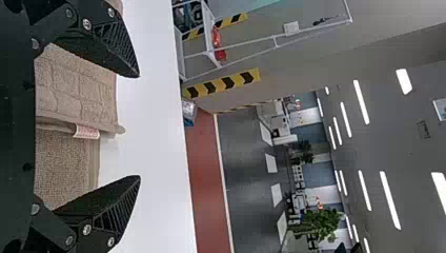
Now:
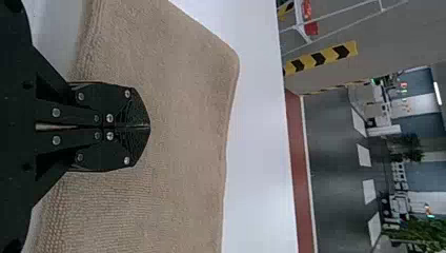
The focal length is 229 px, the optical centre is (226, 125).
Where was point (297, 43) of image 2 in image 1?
[208, 67]
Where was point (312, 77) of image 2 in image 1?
[224, 99]
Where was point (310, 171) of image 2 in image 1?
[225, 182]
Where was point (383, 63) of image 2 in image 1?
[280, 88]
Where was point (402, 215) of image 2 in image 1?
[301, 210]
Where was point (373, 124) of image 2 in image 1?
[277, 135]
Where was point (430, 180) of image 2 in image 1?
[319, 177]
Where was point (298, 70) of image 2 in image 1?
[210, 92]
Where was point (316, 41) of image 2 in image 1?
[224, 67]
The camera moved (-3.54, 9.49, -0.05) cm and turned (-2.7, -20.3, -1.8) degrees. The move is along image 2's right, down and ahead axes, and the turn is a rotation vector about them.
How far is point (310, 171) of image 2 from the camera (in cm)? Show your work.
Match in image 1: (225, 182)
Lens distortion: small
Without the rotation = (225, 182) rotated by (2.7, 20.3, 1.8) degrees = (307, 175)
Parallax in y = 175 − 171 = 4 px, too small to triangulate
Depth by eye ≈ 299.7 cm
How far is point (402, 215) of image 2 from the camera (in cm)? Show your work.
Match in image 1: (301, 210)
Lens distortion: small
Without the rotation = (301, 210) rotated by (2.7, 20.3, 1.8) degrees = (402, 218)
Parallax in y = 218 − 215 = 3 px, too small to triangulate
Depth by eye ≈ 737.5 cm
